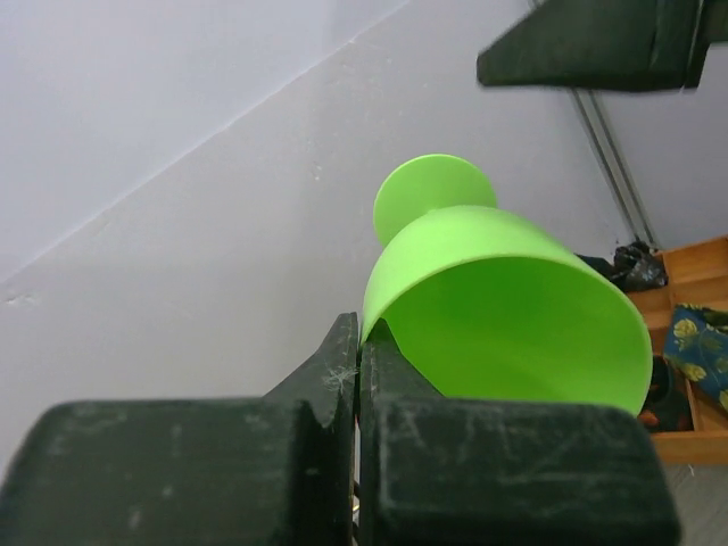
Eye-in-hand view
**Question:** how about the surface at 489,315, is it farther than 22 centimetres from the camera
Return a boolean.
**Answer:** False

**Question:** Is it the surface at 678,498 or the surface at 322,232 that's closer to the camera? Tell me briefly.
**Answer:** The surface at 678,498 is nearer the lens.

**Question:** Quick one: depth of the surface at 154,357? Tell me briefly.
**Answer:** Looks like 59.0 centimetres.

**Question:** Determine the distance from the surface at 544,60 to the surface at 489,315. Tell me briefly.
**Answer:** Straight line: 10.4 centimetres.

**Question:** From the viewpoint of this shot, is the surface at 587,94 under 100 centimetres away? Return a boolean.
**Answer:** True

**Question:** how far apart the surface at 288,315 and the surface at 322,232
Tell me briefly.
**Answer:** Around 13.0 centimetres.

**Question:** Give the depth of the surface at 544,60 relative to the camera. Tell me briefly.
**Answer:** The depth is 17.6 centimetres.

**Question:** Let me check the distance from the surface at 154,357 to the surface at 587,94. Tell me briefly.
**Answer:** My estimate is 77.7 centimetres.

